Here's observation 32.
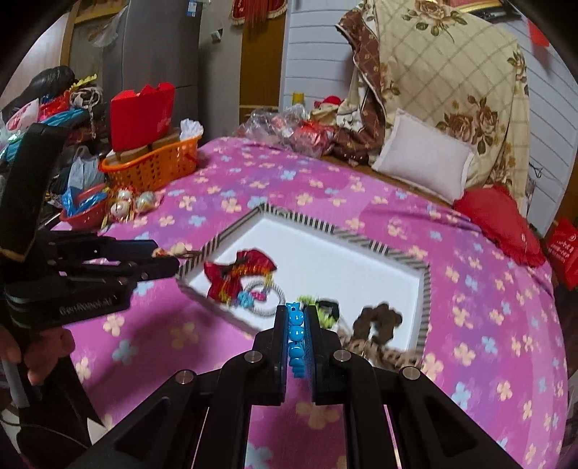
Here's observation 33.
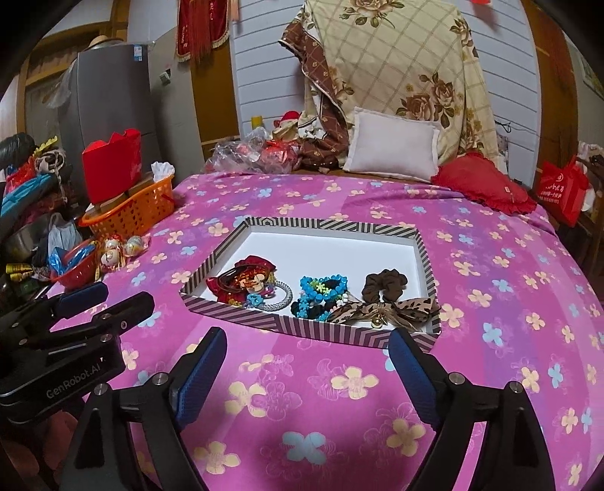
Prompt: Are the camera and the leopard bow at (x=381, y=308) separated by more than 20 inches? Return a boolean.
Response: false

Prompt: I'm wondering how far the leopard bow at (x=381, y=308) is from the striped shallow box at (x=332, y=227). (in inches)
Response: Somewhere around 7.9 inches.

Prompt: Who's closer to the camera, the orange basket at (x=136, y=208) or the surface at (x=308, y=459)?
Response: Pretty sure it's the surface at (x=308, y=459).

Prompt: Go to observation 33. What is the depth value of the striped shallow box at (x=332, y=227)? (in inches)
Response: Close to 16.4 inches.

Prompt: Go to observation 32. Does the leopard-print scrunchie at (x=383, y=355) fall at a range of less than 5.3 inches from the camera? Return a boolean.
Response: false

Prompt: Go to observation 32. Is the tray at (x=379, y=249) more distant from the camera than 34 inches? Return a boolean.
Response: false

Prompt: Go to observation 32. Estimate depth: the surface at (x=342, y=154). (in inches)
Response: Around 34.4 inches.

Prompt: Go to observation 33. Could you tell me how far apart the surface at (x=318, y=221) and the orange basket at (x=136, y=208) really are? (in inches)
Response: That's roughly 19.8 inches.

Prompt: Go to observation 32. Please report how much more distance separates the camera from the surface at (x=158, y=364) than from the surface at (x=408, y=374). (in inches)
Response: About 6.0 inches.

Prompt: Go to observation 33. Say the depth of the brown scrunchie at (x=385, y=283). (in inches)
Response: Estimated at 11.2 inches.

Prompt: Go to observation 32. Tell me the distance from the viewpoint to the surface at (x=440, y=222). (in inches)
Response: It's roughly 19.7 inches from the lens.

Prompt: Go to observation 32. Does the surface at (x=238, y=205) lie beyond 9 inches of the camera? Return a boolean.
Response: true

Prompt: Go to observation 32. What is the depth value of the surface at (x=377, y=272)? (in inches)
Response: 13.8 inches, roughly.

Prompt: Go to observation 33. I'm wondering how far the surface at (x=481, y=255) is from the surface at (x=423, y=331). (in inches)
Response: I get 10.2 inches.

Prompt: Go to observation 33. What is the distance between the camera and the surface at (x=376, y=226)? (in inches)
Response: Looks like 15.5 inches.

